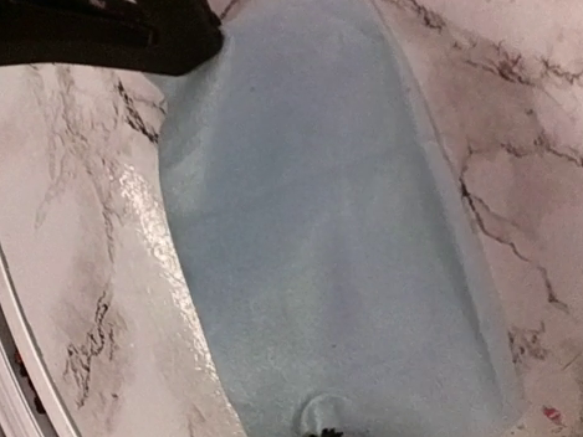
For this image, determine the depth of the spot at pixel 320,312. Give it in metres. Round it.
Approximately 0.12 m.
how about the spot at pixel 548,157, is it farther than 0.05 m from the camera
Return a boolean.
True
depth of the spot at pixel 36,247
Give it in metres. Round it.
Approximately 0.14 m.
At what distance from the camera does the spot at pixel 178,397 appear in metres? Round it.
Approximately 0.12 m.
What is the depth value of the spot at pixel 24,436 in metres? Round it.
Approximately 0.13 m.
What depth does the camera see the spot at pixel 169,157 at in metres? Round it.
Approximately 0.13 m.
